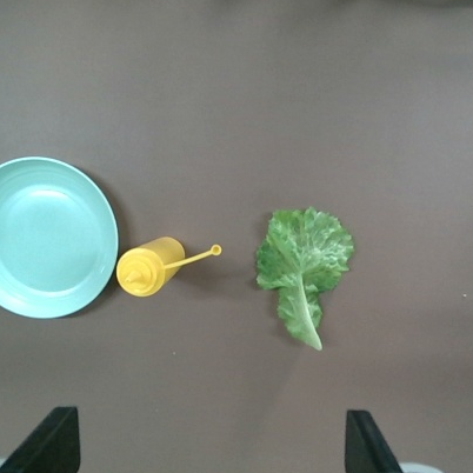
(1) After turning the printed photo 180 degrees, which side of the bottle at x=151, y=268 is the lettuce on, right or left?
Solution: left
(2) If this camera image were flipped horizontally once, which side of the bottle at x=151, y=268 would the lettuce be on: left or right?
Solution: left
